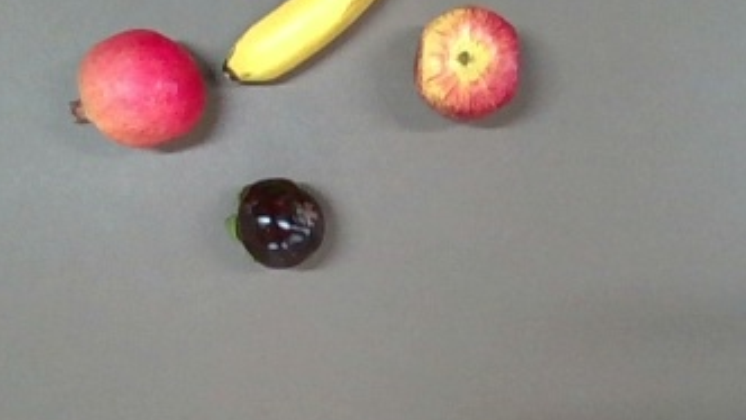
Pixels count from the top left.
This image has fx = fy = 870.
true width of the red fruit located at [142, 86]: 3.1 inches
